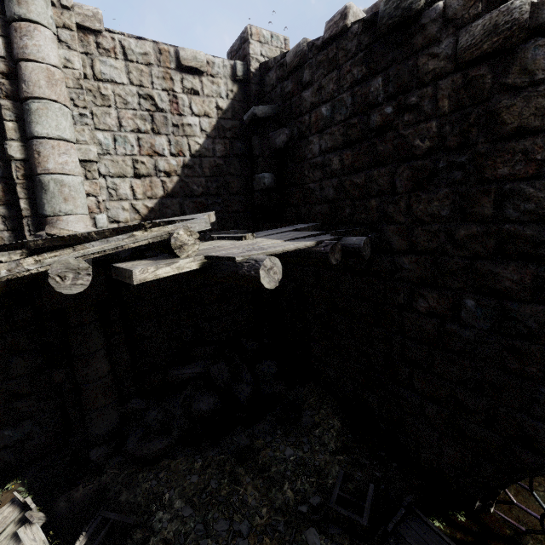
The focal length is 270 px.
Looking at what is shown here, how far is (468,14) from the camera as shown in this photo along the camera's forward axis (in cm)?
330

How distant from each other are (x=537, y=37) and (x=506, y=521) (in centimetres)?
637

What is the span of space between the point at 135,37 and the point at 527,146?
7.37 metres

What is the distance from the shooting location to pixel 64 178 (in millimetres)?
5000

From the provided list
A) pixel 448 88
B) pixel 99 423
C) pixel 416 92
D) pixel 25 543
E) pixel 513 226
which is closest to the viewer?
pixel 513 226

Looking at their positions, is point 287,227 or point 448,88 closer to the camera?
point 448,88

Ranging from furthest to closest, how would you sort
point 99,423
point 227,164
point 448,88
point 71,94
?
point 227,164, point 99,423, point 71,94, point 448,88

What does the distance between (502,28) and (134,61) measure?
6500 millimetres

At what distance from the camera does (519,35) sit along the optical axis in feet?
9.64

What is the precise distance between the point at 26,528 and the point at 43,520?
0.19m

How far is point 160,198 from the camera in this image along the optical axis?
255 inches

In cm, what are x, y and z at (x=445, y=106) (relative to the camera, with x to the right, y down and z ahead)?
(231, -222, 364)

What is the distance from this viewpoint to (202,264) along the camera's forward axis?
9.08 ft

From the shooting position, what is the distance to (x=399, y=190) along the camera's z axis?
432 centimetres

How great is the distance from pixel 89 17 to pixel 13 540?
923 cm

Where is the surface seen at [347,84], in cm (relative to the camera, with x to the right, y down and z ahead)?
(133, -336, 488)

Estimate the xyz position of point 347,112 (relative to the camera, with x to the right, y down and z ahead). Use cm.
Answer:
(136, -290, 496)

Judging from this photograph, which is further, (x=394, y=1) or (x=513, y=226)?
(x=394, y=1)

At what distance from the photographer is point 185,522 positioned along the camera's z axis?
14.6ft

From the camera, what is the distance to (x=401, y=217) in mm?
4359

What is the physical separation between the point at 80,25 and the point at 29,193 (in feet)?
11.3

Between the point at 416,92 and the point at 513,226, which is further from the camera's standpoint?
the point at 416,92

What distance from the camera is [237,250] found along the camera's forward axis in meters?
2.94
